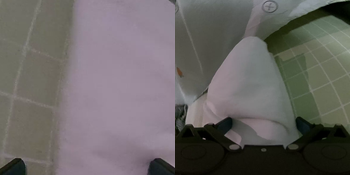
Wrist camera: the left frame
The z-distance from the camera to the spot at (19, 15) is 6 inches.
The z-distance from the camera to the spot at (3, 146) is 5 inches.
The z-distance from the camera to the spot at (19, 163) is 5 inches.
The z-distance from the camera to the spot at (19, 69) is 6 inches.
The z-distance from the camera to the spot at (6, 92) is 5 inches.
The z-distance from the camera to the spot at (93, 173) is 5 inches.
